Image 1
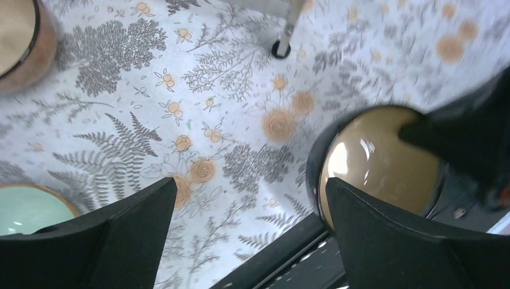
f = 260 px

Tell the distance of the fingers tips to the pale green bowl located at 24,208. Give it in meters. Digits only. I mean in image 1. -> 0.226
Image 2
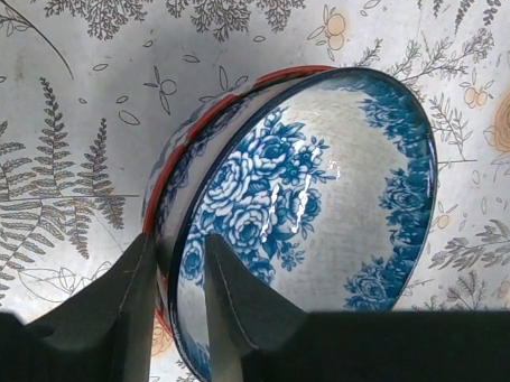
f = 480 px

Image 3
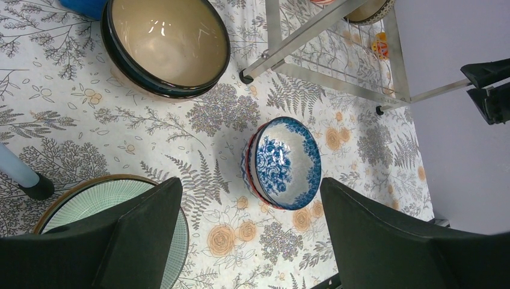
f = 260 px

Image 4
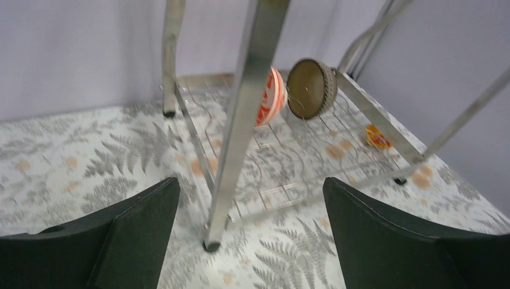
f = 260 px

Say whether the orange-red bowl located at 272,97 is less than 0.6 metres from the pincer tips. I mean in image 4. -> Yes.
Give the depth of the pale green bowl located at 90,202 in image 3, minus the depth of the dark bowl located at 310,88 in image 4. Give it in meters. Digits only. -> -0.268
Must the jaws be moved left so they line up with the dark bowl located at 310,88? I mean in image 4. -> No.
